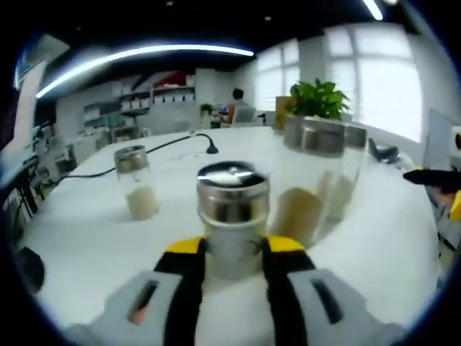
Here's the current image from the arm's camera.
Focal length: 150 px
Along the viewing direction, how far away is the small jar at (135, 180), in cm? The depth is 14.6 cm.
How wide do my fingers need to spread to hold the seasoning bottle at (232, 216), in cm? Somewhere near 3.6 cm.
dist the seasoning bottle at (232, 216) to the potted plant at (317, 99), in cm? About 84.1 cm.
